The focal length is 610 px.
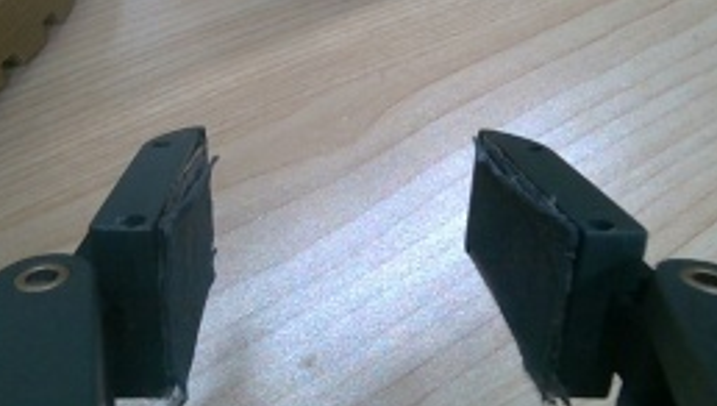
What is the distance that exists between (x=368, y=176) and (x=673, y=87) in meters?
0.101

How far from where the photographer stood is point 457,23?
19.7 centimetres

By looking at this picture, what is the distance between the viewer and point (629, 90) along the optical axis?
190 mm

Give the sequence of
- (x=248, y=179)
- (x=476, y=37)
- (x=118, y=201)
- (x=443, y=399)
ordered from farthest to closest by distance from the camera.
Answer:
1. (x=476, y=37)
2. (x=248, y=179)
3. (x=443, y=399)
4. (x=118, y=201)

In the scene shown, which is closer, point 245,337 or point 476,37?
point 245,337

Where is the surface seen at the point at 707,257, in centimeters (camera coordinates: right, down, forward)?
(9.0, 1.4, 16.4)

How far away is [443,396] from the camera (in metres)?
0.139

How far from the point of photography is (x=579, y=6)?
0.676ft

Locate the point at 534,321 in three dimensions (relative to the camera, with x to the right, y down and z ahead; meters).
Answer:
(0.025, 0.017, 0.091)

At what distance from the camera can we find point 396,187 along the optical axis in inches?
6.46

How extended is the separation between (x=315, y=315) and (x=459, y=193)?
0.052 m

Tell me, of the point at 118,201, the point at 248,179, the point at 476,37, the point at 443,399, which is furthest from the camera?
the point at 476,37

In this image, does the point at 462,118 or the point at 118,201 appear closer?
the point at 118,201

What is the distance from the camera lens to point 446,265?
155mm

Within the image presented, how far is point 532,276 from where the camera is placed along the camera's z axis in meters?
0.092

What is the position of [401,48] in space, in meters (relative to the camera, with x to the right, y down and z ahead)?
(0.013, -0.048, 0.189)

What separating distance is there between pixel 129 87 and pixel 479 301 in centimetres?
11.4

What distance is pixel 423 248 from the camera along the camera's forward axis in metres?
0.156

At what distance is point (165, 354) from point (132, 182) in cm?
2.6

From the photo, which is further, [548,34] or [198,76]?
[548,34]

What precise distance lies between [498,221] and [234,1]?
12.9 cm

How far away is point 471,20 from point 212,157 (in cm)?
9.6

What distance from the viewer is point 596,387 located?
8.7 cm
